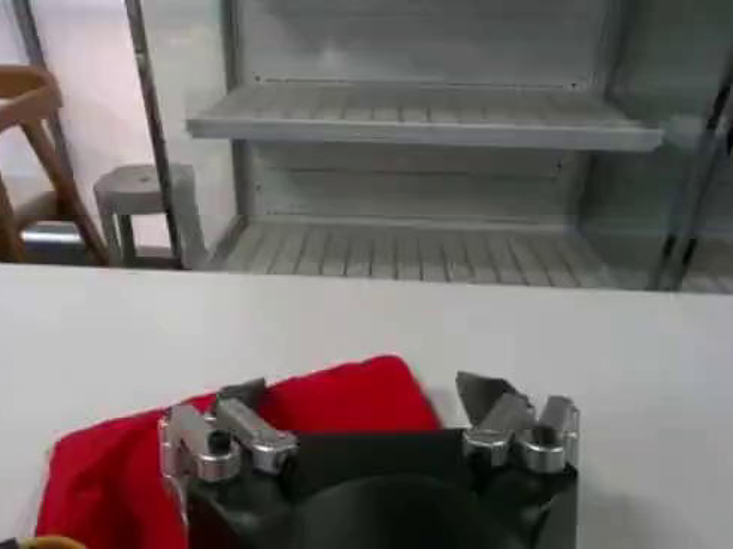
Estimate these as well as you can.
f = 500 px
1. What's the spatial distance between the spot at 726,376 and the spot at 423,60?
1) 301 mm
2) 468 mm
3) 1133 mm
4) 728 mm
3
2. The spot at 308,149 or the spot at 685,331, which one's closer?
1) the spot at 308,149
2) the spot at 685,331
2
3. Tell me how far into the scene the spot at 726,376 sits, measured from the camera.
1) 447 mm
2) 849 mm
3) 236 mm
3
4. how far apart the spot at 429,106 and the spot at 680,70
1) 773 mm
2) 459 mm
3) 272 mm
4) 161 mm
2
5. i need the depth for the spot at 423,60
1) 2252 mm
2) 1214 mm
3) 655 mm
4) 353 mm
2
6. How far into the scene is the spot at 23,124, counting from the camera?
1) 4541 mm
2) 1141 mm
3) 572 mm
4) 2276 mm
2
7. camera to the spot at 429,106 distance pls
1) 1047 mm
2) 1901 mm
1
